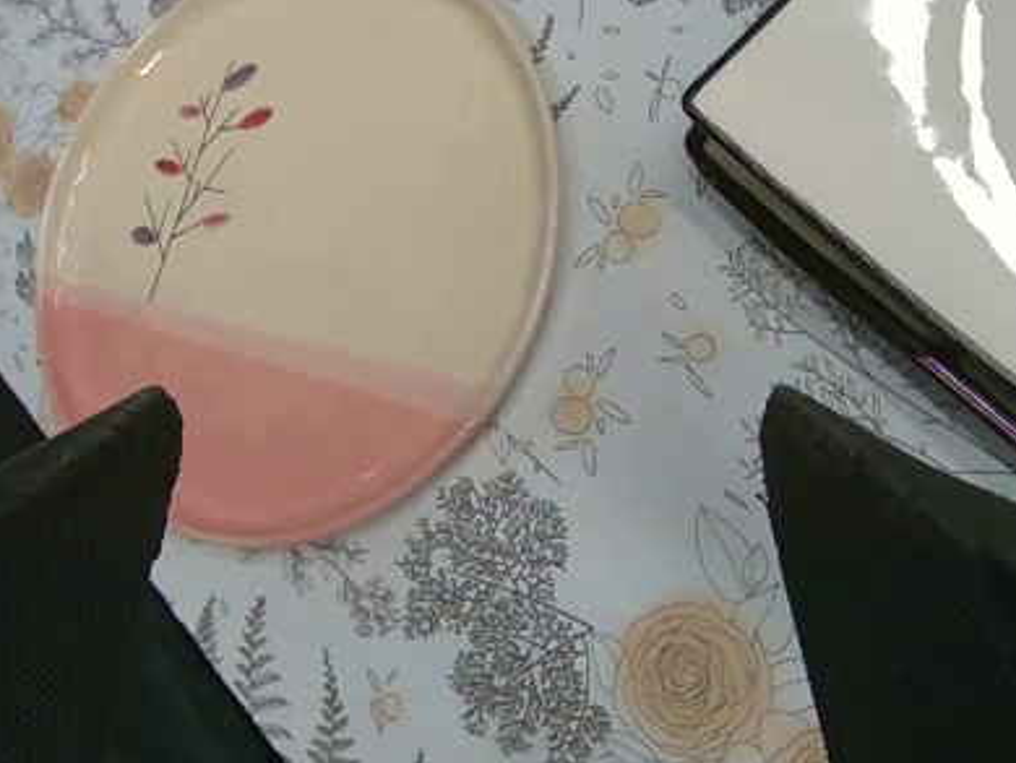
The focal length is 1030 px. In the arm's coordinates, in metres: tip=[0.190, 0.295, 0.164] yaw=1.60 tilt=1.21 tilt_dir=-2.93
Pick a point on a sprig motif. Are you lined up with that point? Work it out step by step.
Sprig motif: at (183, 180)
Where the gripper would land if it went straight down: (705, 493)
Gap right in the image ~ -0.183 m
Gap up in the image ~ 0.120 m
Image right, in the arm's axes = (cos(yaw), sin(yaw)) = (cos(1.60), sin(1.60)) = (-0.029, 1.000)
Image up, in the arm's axes = (-sin(yaw), cos(yaw)) = (-1.000, -0.029)
Move = gap right * image right + gap up * image up = -0.183 * (-0.029, 1.000) + 0.120 * (-1.000, -0.029) = (-0.115, -0.186) m
New position = tip + move = (0.190, 0.295) + (-0.115, -0.186) = (0.075, 0.109) m
Length of the move = sqrt((-0.115)**2 + (-0.186)**2) = 0.219 m
Lined up (within 0.02 m)? 0.219 >= 0.02, so no
